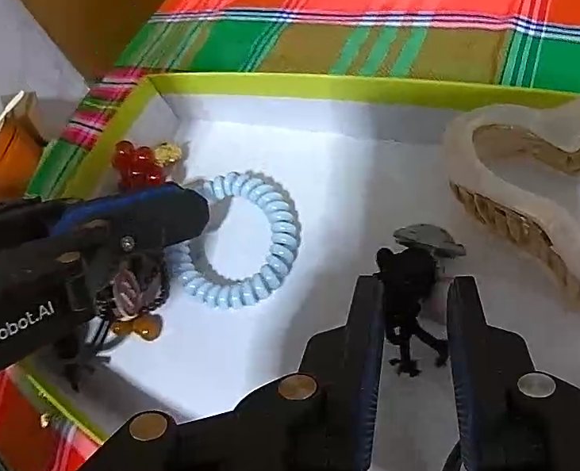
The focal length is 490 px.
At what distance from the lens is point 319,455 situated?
0.07 meters

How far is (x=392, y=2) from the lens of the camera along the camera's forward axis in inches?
9.15

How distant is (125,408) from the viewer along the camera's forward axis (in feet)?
0.61

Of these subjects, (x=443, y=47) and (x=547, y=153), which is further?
(x=443, y=47)

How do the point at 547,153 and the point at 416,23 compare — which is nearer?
the point at 547,153

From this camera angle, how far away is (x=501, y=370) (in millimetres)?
82

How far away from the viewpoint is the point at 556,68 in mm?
173

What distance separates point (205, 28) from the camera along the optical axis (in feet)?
0.95

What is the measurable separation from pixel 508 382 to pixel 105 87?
1.026ft

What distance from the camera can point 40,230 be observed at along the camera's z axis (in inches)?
7.09

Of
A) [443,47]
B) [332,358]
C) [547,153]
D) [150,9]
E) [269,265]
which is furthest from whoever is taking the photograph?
[150,9]

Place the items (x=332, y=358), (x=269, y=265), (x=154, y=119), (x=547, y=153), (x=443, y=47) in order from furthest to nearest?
(x=154, y=119) → (x=443, y=47) → (x=269, y=265) → (x=547, y=153) → (x=332, y=358)

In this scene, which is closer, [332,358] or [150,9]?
[332,358]

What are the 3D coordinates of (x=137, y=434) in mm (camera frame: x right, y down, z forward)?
(-28, 34, 77)

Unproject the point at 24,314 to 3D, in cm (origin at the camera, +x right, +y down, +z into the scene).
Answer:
(-6.9, 2.2, 11.0)

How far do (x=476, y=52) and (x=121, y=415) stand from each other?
21.7 cm

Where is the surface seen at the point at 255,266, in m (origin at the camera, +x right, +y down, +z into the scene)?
(-0.014, 0.012, 0.189)

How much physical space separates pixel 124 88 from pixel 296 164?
0.16 metres

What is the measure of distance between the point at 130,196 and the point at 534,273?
14.6cm

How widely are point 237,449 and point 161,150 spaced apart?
17.1 centimetres

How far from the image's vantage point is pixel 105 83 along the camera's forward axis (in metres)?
0.31

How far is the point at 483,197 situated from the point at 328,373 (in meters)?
0.07

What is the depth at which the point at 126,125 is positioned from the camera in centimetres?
23.2
